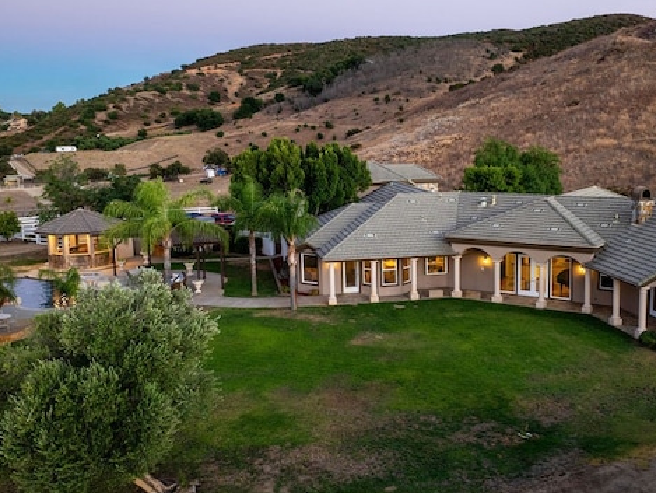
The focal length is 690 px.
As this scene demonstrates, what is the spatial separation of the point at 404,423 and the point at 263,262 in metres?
21.6

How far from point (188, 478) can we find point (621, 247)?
1761cm

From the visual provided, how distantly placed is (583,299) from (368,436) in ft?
45.8

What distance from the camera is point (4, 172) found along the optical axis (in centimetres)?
8078

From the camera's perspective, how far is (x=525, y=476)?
13.1 meters

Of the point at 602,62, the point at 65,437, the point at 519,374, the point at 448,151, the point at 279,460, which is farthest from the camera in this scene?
the point at 602,62

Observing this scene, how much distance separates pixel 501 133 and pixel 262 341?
49.9 metres

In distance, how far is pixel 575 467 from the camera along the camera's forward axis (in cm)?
1340

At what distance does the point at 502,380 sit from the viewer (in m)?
18.2

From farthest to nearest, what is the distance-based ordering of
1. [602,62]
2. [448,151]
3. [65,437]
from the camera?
[602,62] → [448,151] → [65,437]

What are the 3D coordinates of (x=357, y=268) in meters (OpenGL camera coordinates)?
(1.23, -0.90, -28.48)

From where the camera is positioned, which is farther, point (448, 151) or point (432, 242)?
point (448, 151)

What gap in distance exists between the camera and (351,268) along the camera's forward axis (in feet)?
93.6

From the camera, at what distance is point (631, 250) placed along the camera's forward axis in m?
23.6

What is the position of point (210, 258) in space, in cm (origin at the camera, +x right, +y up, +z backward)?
(-652, -66, -3889)

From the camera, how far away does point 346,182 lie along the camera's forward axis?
35.3 meters

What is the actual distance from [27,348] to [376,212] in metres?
18.6

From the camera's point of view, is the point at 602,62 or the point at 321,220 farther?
the point at 602,62

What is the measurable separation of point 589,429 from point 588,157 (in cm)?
4532

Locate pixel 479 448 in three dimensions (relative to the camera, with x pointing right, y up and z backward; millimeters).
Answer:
(3170, -4241, -14296)

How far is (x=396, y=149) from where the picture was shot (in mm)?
68503

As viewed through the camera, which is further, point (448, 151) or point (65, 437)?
point (448, 151)

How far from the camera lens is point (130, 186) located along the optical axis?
150 feet
